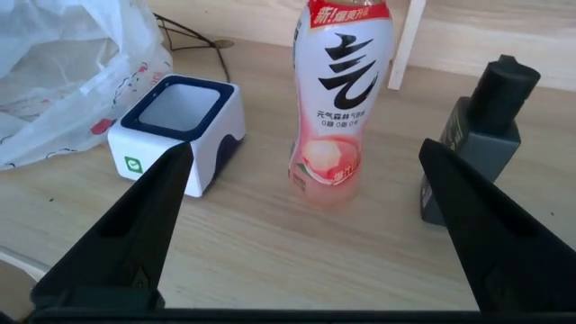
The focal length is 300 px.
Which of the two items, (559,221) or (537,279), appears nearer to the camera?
(537,279)

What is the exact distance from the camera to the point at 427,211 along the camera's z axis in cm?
25.2

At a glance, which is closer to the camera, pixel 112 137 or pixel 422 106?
pixel 112 137

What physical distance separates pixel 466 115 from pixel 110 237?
0.217 metres

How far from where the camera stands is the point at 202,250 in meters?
0.245

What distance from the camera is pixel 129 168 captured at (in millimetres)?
286

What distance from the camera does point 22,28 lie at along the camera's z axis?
449mm

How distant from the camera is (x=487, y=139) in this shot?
185 mm

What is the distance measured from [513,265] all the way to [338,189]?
0.178 meters

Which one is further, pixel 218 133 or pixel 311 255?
pixel 218 133

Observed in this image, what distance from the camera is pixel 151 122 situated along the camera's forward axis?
0.277 metres

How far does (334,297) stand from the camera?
0.711ft

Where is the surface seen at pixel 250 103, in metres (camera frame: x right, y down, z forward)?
(-0.047, -0.086, 0.413)

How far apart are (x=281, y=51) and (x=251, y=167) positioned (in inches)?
12.42

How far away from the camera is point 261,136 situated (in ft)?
1.164

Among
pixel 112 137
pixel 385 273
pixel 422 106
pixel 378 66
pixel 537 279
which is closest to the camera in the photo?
pixel 537 279

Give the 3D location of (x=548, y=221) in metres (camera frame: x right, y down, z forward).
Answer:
(0.246, 0.053, 0.269)

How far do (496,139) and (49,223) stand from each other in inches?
14.22

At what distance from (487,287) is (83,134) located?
0.384 metres

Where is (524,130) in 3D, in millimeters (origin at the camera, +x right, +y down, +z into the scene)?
(308, -44, 371)

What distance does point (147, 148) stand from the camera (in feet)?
0.853

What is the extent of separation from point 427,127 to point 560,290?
1.089 ft

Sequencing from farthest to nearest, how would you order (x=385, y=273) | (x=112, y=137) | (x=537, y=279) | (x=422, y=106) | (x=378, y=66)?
(x=422, y=106) → (x=112, y=137) → (x=385, y=273) → (x=378, y=66) → (x=537, y=279)
